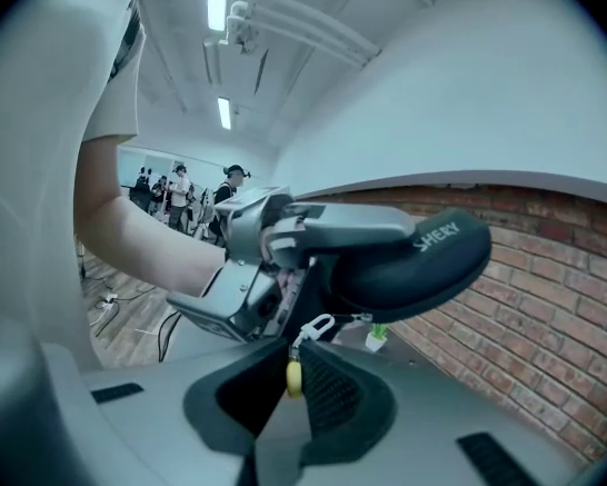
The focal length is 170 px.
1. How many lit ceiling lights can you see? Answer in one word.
Two
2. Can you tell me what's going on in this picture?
A close-up view from a gripper shows a dark rounded item with light lettering near a metal mechanism and someone's bare arm, with a brick wall to the right and people standing in the background of the room.
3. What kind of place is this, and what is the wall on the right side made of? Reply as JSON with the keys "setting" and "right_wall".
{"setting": "indoor room", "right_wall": "brick"}
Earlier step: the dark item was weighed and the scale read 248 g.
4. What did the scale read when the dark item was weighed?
248 g
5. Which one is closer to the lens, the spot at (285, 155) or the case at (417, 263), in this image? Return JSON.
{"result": "case at (417, 263)"}
